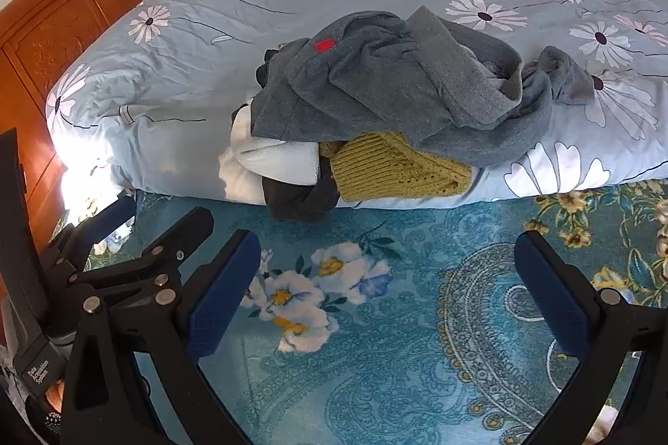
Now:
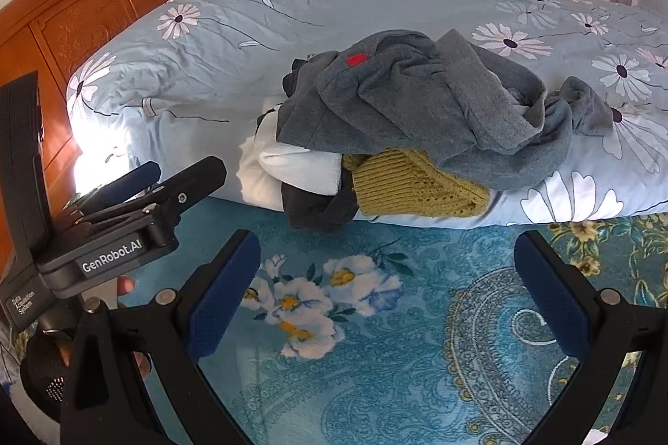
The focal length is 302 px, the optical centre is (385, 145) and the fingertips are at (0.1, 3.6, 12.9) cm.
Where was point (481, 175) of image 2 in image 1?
[461, 152]
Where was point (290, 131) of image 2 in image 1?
[264, 124]
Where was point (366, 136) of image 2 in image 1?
[340, 122]
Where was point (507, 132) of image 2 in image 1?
[484, 107]
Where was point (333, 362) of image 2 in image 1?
[329, 353]
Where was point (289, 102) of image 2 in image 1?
[262, 94]
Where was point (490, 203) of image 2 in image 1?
[473, 180]
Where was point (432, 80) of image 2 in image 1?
[403, 60]
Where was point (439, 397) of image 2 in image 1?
[438, 380]
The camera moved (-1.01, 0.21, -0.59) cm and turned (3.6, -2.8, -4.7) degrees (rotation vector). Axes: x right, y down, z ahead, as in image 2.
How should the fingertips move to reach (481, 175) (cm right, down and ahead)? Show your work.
Match in image 1: (461, 152)
Lens distortion: small
Without the rotation = (461, 152) rotated by (-3.6, 2.8, 4.7) degrees = (476, 178)
Disparity in x = 476 - 481 = -5 px, too small to triangulate
Depth by eye: about 30.0 cm
Right of the camera: about 10.0 cm
Down from the camera: about 3.1 cm
From the fingertips = (right, down, depth) - fingertips = (10.0, 3.1, 30.0) - (0.1, 3.6, 12.9) = (9.9, -0.5, 17.1) cm
Between the fingers? no
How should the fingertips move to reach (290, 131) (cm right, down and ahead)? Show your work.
Match in image 1: (264, 124)
Lens distortion: small
Without the rotation = (264, 124) rotated by (-3.6, 2.8, 4.7) degrees = (282, 134)
Disparity in x = 282 - 290 = -8 px, too small to triangulate
Depth by eye: about 31.7 cm
Right of the camera: about -10.3 cm
Down from the camera: about -1.5 cm
From the fingertips = (right, down, depth) - fingertips = (-10.3, -1.5, 31.7) - (0.1, 3.6, 12.9) = (-10.4, -5.1, 18.8) cm
Between the fingers? no
